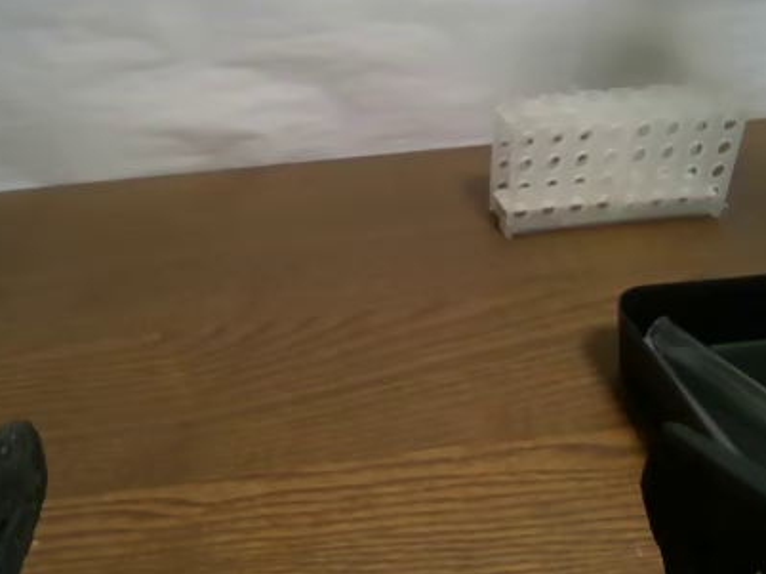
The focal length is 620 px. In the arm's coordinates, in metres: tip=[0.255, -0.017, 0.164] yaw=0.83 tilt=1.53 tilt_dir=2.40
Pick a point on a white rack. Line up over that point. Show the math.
White rack: at (616, 155)
Spot straight below the gripper: below the picture
Offset right in the picture ≈ 0.177 m
Offset up in the picture ≈ 0.379 m
Picture right, in the arm's axes = (cos(yaw), sin(yaw)) = (cos(0.83), sin(0.83)) = (0.675, 0.738)
Picture up, in the arm's axes = (-sin(yaw), cos(yaw)) = (-0.738, 0.675)
Move = offset right · picture right + offset up · picture up = 0.177 · (0.675, 0.738) + 0.379 · (-0.738, 0.675) = (-0.160, 0.386) m
New position = tip + move = (0.255, -0.017) + (-0.160, 0.386) = (0.095, 0.369) m
Distance to move = √((-0.160)² + 0.386²) = 0.418 m
Lined up before the move (within 0.02 m)? 0.418 ≥ 0.02, so no
